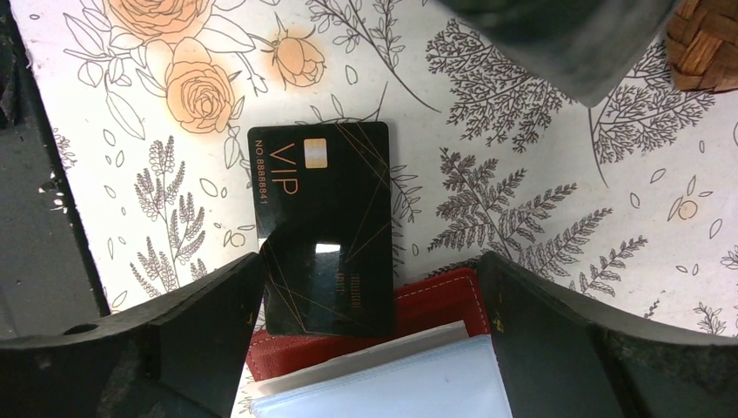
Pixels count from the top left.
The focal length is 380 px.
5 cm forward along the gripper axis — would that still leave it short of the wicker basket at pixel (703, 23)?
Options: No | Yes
No
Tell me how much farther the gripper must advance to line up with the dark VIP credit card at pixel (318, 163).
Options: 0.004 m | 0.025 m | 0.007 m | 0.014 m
0.025 m
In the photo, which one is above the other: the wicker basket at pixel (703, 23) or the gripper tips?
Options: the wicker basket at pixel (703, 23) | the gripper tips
the wicker basket at pixel (703, 23)
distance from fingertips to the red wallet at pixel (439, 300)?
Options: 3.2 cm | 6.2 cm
3.2 cm
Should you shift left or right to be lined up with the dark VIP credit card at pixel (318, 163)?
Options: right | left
left
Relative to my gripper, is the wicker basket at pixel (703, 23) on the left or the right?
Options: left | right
right
